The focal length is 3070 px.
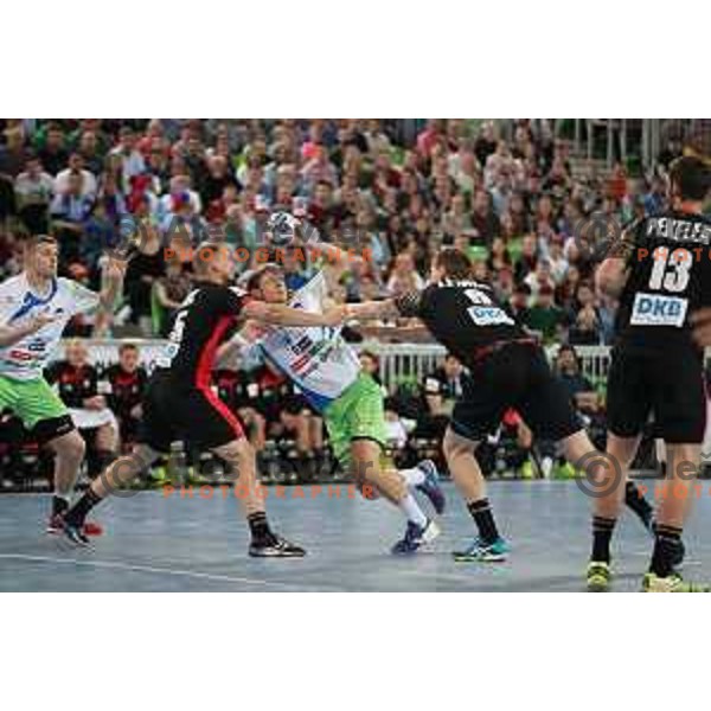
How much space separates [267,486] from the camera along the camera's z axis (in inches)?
1196

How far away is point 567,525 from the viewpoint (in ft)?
74.9

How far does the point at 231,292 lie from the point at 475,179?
21.2 m

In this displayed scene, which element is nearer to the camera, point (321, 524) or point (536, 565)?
point (536, 565)

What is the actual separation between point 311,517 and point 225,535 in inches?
104

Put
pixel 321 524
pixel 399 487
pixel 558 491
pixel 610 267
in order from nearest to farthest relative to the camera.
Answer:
pixel 610 267 < pixel 399 487 < pixel 321 524 < pixel 558 491

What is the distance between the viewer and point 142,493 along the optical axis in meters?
28.3

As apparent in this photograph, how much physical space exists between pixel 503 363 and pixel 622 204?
23328mm

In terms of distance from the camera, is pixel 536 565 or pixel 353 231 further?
pixel 353 231

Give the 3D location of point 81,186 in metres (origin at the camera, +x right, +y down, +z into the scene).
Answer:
(-2.98, -1.84, 33.41)

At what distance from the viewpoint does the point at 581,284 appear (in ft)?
119

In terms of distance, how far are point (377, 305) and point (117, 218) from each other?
15.9 meters

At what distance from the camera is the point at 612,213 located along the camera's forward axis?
134ft

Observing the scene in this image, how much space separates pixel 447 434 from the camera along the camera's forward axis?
1842cm

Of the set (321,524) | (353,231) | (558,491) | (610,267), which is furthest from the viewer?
(353,231)

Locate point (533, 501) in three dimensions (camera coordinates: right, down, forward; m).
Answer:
(1.55, 1.27, 26.75)

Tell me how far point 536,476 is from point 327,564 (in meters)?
14.6

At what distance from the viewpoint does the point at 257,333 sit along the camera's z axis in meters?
21.0

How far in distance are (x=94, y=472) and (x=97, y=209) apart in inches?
179

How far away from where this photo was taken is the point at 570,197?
1625 inches

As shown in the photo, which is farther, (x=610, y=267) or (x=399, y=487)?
(x=399, y=487)

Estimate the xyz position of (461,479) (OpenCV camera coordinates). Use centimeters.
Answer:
(63, 73, 1816)

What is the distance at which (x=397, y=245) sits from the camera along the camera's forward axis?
3637 centimetres
